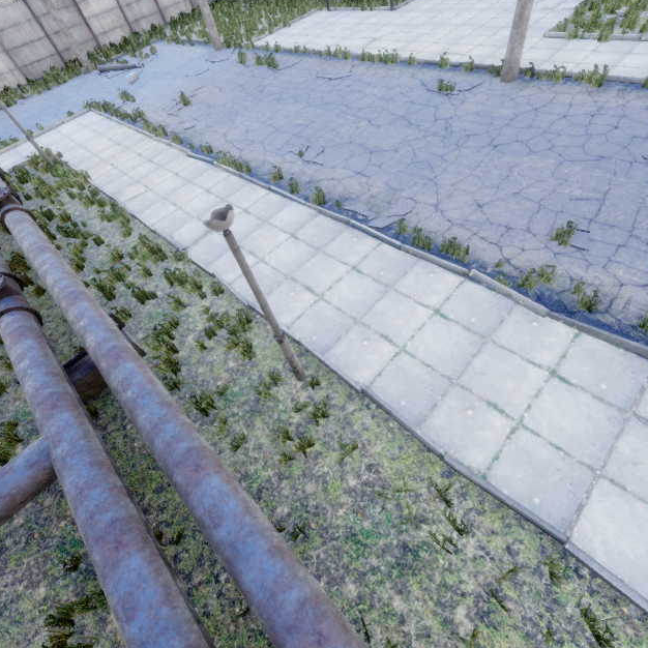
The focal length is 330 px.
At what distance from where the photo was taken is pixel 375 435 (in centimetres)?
492

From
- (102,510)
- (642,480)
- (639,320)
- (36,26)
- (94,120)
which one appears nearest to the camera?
(102,510)

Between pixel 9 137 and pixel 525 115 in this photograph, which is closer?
pixel 525 115

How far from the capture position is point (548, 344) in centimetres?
527

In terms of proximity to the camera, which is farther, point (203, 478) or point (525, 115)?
point (525, 115)

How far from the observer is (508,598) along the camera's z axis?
3.62 metres

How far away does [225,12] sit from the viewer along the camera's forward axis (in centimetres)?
2499

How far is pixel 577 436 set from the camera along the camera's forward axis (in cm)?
443

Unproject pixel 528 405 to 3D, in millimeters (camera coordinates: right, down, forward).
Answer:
(2959, 1178, 4776)

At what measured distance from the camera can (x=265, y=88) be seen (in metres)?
14.5

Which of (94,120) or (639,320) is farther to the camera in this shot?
(94,120)

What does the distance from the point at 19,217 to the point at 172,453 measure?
8.65 m

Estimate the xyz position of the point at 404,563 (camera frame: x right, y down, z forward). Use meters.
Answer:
(0.97, 2.89, 3.97)

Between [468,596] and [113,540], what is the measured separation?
3.93m

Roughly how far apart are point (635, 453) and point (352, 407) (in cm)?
368

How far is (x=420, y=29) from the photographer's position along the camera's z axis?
50.5 feet

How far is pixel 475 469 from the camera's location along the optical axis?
14.5 feet

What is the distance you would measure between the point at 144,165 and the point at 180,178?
7.76 feet

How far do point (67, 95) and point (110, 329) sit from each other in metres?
23.1

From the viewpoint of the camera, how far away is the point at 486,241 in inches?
268

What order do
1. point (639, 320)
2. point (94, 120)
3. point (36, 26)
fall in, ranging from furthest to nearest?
point (36, 26) → point (94, 120) → point (639, 320)

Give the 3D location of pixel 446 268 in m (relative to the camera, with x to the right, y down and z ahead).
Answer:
(2.43, -1.09, 6.56)

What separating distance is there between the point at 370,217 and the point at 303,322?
10.7ft
